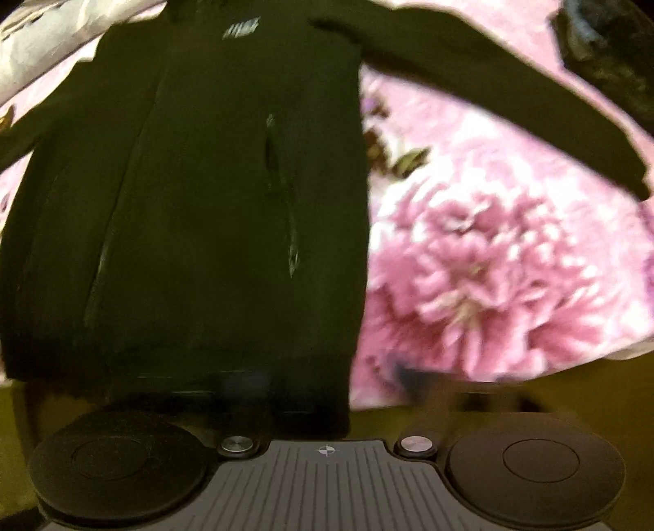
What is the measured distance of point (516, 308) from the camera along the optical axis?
247mm

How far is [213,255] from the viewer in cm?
20.7

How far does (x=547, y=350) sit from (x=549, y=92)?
36.0 centimetres

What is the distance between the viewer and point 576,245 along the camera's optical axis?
24.7 cm

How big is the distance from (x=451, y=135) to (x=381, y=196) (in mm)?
115

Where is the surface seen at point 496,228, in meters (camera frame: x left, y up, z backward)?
(-0.164, 0.058, -0.256)

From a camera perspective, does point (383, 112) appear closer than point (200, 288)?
No

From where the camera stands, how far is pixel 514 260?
0.252 meters

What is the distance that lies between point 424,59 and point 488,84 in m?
0.089

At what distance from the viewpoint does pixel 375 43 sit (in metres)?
0.303

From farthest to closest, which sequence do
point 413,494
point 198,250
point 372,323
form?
point 372,323 → point 198,250 → point 413,494

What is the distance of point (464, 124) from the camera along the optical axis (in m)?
0.283

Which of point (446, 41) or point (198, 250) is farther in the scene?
point (446, 41)

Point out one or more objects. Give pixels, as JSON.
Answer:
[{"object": "jacket", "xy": [183, 204]}, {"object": "pale garment", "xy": [44, 45]}]

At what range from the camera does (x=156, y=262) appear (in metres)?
0.198

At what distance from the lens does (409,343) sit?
0.255 meters

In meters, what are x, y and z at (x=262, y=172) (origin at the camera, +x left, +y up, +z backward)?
(0.045, 0.089, -0.221)

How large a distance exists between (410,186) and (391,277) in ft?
0.296
